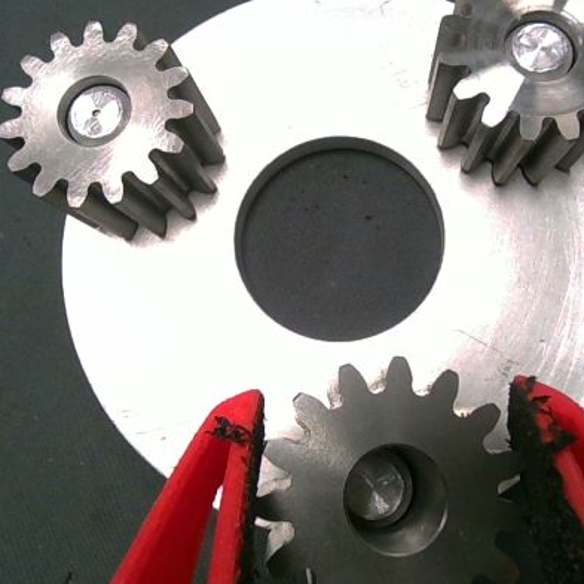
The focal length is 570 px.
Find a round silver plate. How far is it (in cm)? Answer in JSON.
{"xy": [294, 67], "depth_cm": 14.5}
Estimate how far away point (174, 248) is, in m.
0.136
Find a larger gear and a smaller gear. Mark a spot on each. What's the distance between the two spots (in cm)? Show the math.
Larger gear: pixel (391, 503), depth ~ 10.1 cm
Smaller gear: pixel (113, 131), depth ~ 11.7 cm
Gap in the image plane ~ 8.9 cm
Depth gap = 11.7 - 10.1 = 1.6 cm
Distance = sqrt(gap in the image plane**2 + depth gap**2) = sqrt(8.9**2 + 1.6**2) = 9.0 cm
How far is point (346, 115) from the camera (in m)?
0.142
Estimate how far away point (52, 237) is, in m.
0.145
